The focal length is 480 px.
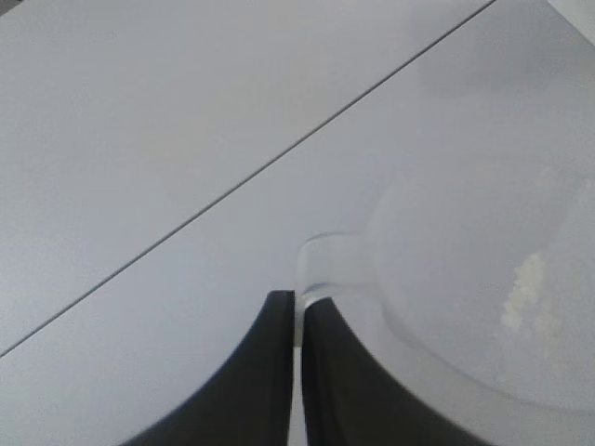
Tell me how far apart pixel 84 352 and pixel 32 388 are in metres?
0.052

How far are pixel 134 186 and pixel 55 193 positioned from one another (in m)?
0.076

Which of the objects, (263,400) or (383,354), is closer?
(263,400)

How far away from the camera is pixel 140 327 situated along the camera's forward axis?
400 millimetres

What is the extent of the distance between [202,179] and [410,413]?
377 mm

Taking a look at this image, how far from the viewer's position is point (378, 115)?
41.6cm

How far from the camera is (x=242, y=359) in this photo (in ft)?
0.289

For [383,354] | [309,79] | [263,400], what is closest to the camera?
[263,400]

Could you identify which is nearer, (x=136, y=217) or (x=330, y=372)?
(x=330, y=372)

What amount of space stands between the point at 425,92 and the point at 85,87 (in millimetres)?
321

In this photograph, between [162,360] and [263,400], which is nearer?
[263,400]

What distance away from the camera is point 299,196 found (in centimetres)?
40.9

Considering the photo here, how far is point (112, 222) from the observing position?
1.400 ft

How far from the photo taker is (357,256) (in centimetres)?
38.4

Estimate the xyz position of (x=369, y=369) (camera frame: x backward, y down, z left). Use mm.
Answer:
(-84, 27, -11)

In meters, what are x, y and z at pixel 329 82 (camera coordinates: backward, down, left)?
(-0.431, -0.119, -0.019)

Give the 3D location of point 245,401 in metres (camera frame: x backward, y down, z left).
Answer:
(-0.072, 0.028, 0.009)

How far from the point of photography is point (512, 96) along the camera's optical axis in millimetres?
400

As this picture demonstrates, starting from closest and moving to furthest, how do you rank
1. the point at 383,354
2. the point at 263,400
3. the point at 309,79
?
the point at 263,400 < the point at 383,354 < the point at 309,79

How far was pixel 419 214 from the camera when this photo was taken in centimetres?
38.6

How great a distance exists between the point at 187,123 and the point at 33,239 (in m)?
0.172

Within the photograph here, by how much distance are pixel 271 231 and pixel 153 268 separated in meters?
0.106

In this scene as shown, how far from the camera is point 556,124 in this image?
39.0 centimetres
